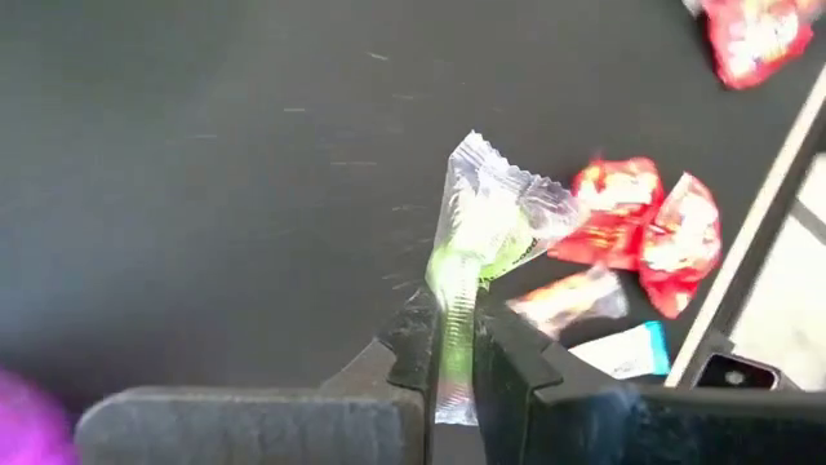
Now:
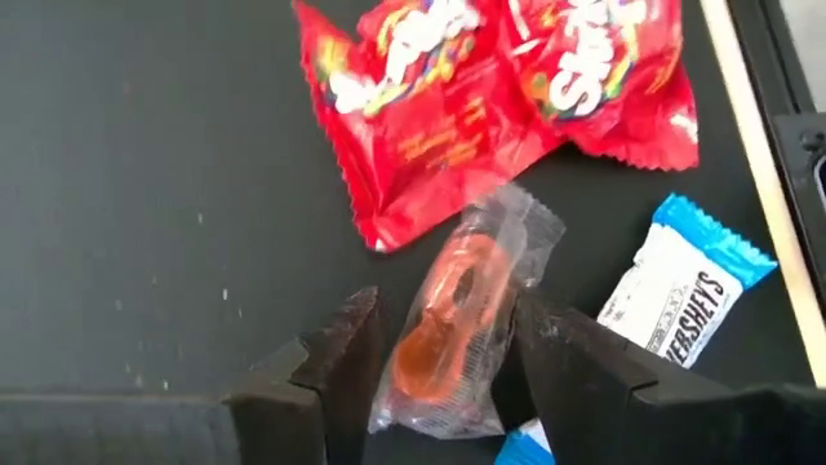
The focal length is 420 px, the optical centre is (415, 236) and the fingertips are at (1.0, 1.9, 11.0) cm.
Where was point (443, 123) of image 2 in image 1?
[606, 229]
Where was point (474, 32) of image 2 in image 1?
[644, 206]
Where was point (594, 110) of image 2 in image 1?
[658, 270]
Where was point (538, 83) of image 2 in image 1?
[648, 244]
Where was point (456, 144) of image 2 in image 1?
[603, 239]
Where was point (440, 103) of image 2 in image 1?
[610, 222]
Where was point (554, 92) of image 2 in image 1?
[649, 251]
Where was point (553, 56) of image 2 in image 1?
[662, 240]
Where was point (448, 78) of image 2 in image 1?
[621, 215]
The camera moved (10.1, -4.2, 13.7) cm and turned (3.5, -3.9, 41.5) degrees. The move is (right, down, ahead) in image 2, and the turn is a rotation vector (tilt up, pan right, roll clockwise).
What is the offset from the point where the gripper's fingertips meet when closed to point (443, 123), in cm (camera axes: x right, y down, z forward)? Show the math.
In image 1: (606, 229)
Lens distortion: small
Without the rotation = (606, 229) rotated by (-3.5, 3.9, -41.5) degrees = (592, 115)
Parallax in x = 592 − 443 = 149 px
Pixels from centre = 592 − 415 = 177 px
Depth = (focal length × move right − pixels from centre × move ahead) ÷ parallax = (420 × 10.1 − 177 × 13.7) ÷ 149 = (4242 − 2424.9) ÷ 149 = 1817.1 ÷ 149 = 12.2 cm
Right of the camera = (x − centre x) × depth ÷ focal length = (443 − 415) × 12.2 ÷ 420 = 0.8 cm
Down from the camera = (y − centre y) × depth ÷ focal length = (123 − 236) × 12.2 ÷ 420 = -3.3 cm
From the fingertips = (right, down, depth) − fingertips = (0.8, -3.3, 12.2) − (1.0, 1.9, 11.0) = (-0.2, -5.2, 1.2) cm
Between the fingers? no
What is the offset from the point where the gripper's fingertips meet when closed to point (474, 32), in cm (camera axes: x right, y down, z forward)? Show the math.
In image 1: (644, 206)
Lens distortion: small
Without the rotation = (644, 206) rotated by (-3.5, 3.9, -41.5) degrees = (605, 72)
Parallax in x = 605 − 474 = 131 px
Pixels from centre = 605 − 415 = 190 px
Depth = (focal length × move right − pixels from centre × move ahead) ÷ parallax = (420 × 10.1 − 190 × 13.7) ÷ 131 = (4242 − 2603) ÷ 131 = 1639 ÷ 131 = 12.5 cm
Right of the camera = (x − centre x) × depth ÷ focal length = (474 − 415) × 12.5 ÷ 420 = 1.8 cm
Down from the camera = (y − centre y) × depth ÷ focal length = (32 − 236) × 12.5 ÷ 420 = -6.1 cm
From the fingertips = (right, down, depth) − fingertips = (1.8, -6.1, 12.5) − (1.0, 1.9, 11.0) = (0.8, -8.0, 1.5) cm
Between the fingers? no
